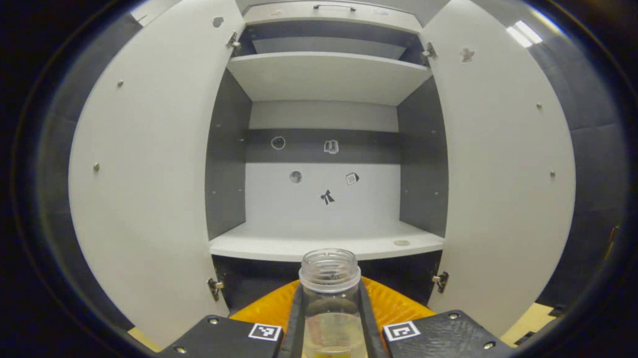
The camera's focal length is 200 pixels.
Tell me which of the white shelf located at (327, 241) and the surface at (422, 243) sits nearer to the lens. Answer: surface at (422, 243)
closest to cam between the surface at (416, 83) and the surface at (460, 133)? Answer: surface at (460, 133)
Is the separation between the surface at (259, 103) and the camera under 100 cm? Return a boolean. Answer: true
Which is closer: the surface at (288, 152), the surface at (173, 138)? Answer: surface at (173, 138)
